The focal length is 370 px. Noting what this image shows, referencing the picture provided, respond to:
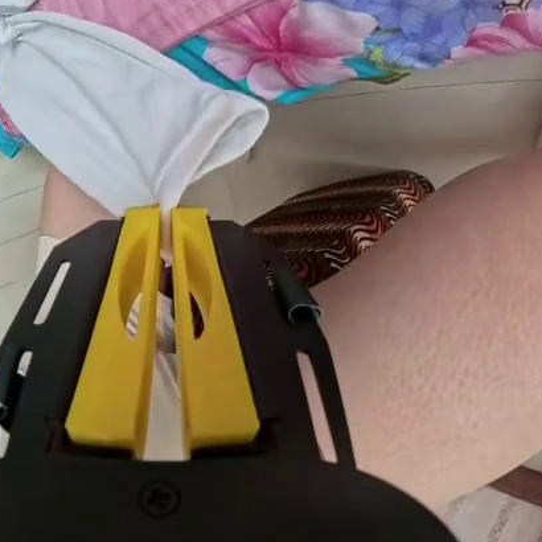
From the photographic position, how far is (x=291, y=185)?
961mm

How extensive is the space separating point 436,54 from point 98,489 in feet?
0.803

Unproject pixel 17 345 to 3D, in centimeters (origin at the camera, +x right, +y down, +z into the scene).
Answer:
(-5.1, 1.8, 6.4)

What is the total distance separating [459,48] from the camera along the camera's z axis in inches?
7.05

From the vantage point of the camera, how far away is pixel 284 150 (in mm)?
913

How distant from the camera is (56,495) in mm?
44

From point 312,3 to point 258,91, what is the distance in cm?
12.3

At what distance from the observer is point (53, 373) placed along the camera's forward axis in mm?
63

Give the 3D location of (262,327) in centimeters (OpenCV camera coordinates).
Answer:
(-0.2, 1.2, 8.2)

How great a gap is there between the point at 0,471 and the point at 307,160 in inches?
35.51

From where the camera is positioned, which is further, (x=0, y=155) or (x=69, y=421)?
(x=0, y=155)

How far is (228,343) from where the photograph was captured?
0.078 meters

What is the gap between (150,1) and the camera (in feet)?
0.671

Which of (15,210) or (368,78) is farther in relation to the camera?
(15,210)

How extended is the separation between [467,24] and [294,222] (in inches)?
19.59

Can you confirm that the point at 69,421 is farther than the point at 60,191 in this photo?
No

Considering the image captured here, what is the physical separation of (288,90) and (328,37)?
3.70 inches

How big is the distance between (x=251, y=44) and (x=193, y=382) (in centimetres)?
22.6

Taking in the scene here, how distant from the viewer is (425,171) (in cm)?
71.9

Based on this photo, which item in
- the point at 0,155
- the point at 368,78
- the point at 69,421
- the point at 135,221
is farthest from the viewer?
the point at 0,155

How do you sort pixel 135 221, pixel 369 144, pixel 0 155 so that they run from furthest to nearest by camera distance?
pixel 0 155 > pixel 369 144 > pixel 135 221

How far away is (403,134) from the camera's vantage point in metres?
0.705

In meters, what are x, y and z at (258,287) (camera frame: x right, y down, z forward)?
(-0.003, 0.004, 0.091)
